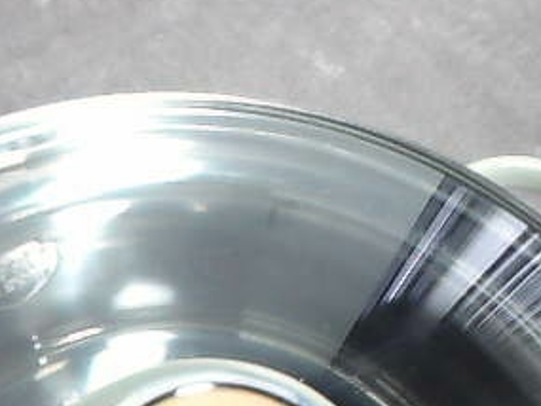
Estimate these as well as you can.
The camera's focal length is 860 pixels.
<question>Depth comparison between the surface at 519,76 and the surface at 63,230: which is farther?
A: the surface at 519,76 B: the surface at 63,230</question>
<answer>A</answer>
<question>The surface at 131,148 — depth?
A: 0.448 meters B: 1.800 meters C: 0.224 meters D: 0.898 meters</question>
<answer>C</answer>
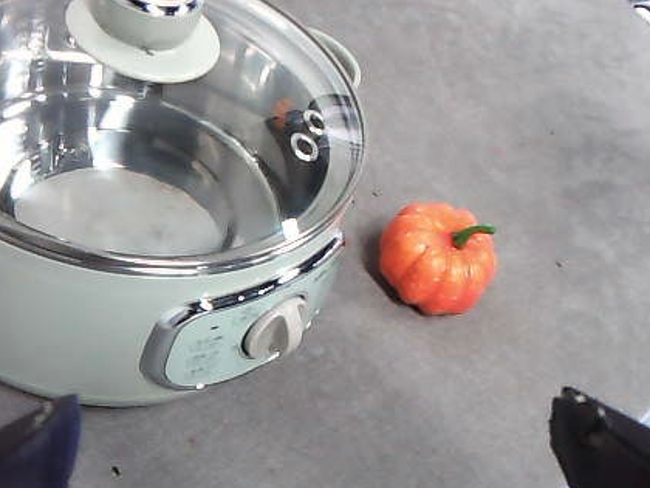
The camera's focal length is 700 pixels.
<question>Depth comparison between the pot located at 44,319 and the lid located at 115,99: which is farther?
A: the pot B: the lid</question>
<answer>B</answer>
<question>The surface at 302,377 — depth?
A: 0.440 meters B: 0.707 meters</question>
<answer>A</answer>
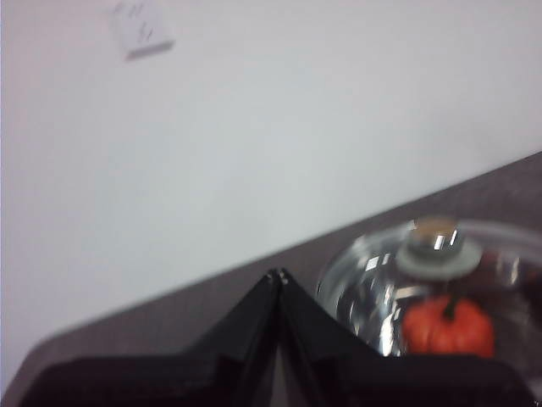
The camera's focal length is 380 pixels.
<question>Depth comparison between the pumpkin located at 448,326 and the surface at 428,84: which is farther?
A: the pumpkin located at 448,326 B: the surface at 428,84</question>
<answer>B</answer>
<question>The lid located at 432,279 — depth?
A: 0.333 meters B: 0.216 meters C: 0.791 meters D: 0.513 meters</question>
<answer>A</answer>
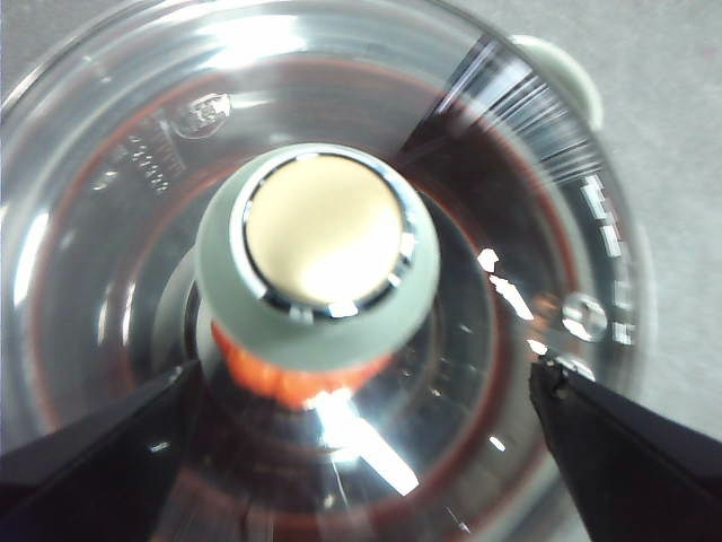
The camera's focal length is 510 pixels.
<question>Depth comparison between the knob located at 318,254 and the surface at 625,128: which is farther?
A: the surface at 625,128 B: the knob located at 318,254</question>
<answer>A</answer>
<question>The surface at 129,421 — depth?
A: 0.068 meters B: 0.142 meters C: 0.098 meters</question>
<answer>C</answer>
